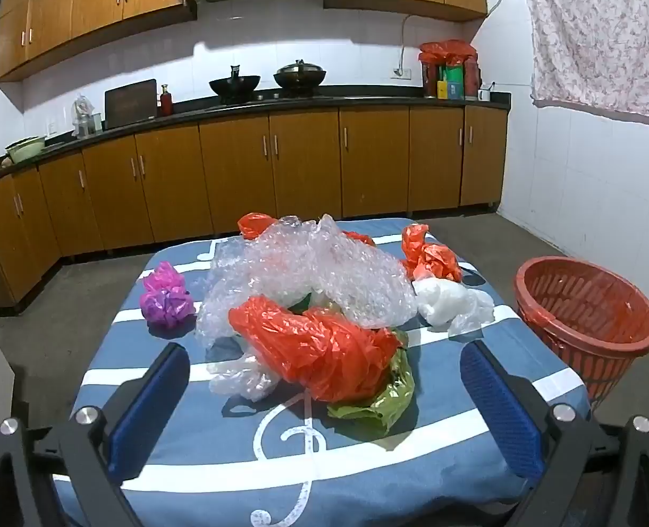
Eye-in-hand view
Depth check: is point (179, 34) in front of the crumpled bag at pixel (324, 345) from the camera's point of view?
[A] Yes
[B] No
[B]
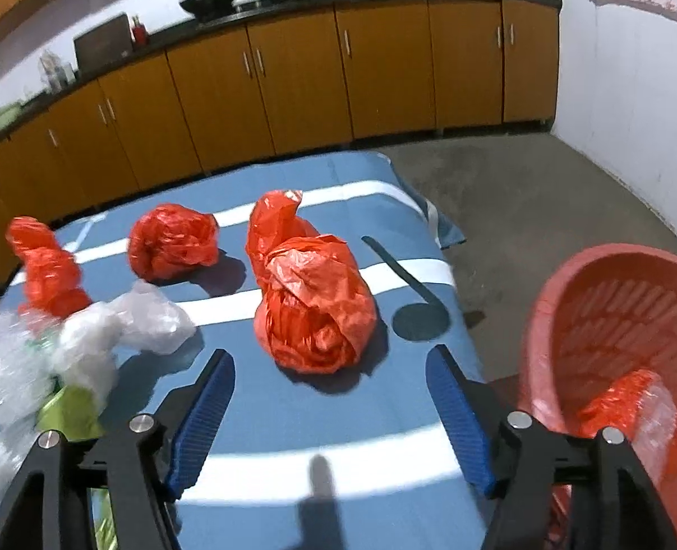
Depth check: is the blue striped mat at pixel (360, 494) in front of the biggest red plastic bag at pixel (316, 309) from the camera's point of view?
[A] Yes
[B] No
[A]
